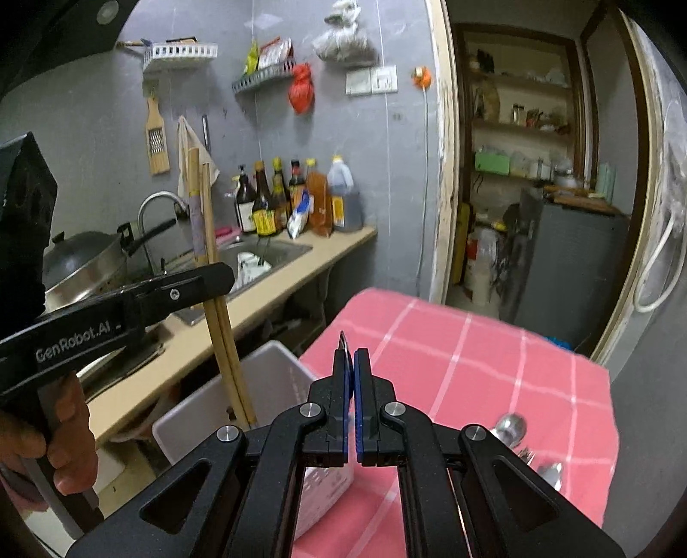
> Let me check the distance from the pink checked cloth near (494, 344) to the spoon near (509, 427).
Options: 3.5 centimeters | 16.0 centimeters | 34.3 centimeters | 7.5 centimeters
16.0 centimeters
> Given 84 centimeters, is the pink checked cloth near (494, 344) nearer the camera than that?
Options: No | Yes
Yes
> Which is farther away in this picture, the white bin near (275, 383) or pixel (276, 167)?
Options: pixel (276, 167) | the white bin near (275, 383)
pixel (276, 167)
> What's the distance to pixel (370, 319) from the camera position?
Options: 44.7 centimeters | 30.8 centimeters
44.7 centimeters
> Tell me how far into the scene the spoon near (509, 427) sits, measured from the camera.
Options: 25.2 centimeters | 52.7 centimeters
25.2 centimeters
